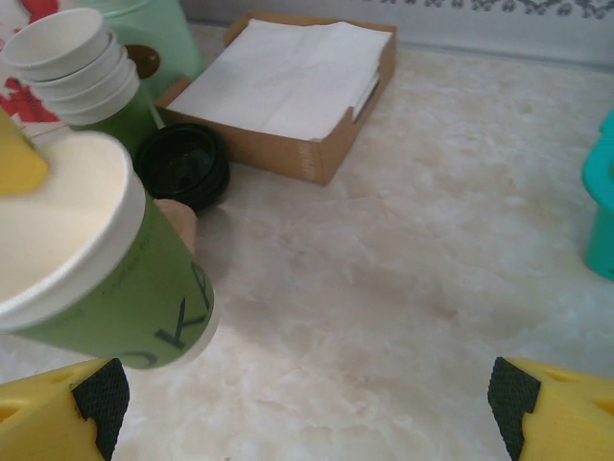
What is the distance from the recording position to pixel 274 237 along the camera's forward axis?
1.177 feet

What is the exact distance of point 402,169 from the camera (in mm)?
383

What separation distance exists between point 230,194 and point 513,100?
32.9 cm

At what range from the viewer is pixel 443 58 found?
1.565 ft

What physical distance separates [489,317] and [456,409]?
0.075m

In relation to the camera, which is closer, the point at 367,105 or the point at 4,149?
the point at 4,149

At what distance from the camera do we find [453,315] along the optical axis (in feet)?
0.957

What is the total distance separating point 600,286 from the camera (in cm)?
28.7

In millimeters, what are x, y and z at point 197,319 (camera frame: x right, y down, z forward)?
(-57, 44, 196)

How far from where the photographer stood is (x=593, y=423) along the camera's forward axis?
0.204 feet

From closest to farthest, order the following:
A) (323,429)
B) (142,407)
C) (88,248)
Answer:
1. (88,248)
2. (323,429)
3. (142,407)

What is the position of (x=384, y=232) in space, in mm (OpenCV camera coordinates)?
(70, -2, 343)

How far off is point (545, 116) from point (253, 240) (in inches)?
13.04

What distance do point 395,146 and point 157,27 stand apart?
0.283 m

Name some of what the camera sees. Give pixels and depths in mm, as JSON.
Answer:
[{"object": "cardboard napkin tray", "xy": [289, 91], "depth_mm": 408}]

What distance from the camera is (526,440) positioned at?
3.16 inches

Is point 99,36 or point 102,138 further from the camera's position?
point 99,36

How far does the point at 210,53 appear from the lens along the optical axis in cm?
56.8
